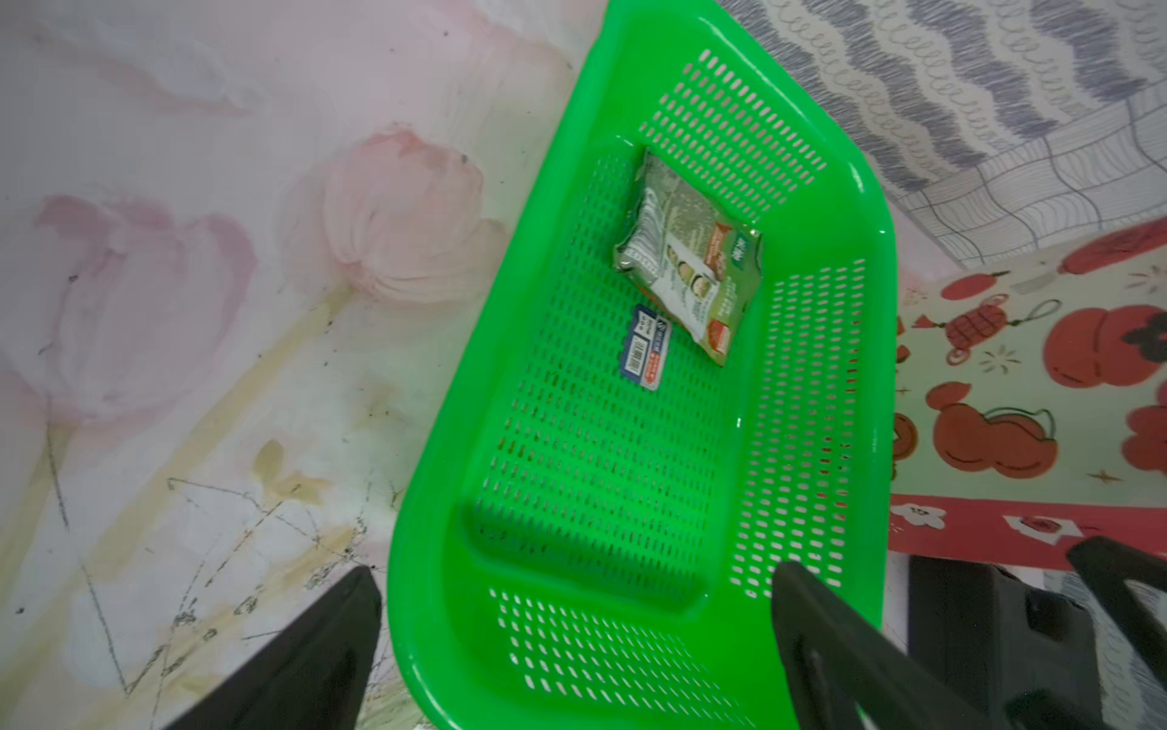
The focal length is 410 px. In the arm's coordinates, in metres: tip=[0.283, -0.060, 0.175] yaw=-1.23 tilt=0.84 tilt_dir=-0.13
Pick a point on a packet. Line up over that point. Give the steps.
Packet: at (690, 257)
Going straight down, the gripper lands at: (453, 519)
Error right in the image ≈ 0.168 m
Error up in the image ≈ 0.178 m
Image right, in the arm's axes = (cos(yaw), sin(yaw)) = (cos(-1.23), sin(-1.23)) = (0.334, -0.942)
Image up, in the arm's axes = (-sin(yaw), cos(yaw)) = (0.942, 0.334)
Move = error right × image right + error up × image up = 0.168 × (0.334, -0.942) + 0.178 × (0.942, 0.334) = (0.224, -0.099) m
New position = tip + move = (0.283, -0.060) + (0.224, -0.099) = (0.507, -0.159) m
Length of the move = √(0.224² + (-0.099)²) = 0.245 m
Lined up before moving (within 0.02 m)? 0.245 ≥ 0.02, so no
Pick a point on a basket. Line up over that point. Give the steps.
Basket: at (605, 510)
Going straight down, the gripper lands at: (453, 519)
Error right in the image ≈ 0.098 m
Error up in the image ≈ 0.000 m
Image right, in the arm's axes = (cos(yaw), sin(yaw)) = (cos(-1.23), sin(-1.23)) = (0.334, -0.942)
Image up, in the arm's axes = (-sin(yaw), cos(yaw)) = (0.942, 0.334)
Move = error right × image right + error up × image up = 0.098 × (0.334, -0.942) + 0.000 × (0.942, 0.334) = (0.033, -0.092) m
New position = tip + move = (0.283, -0.060) + (0.033, -0.092) = (0.316, -0.152) m
Length of the move = √(0.033² + (-0.092)²) = 0.098 m
Lined up before moving (within 0.02 m)? 0.098 ≥ 0.02, so no
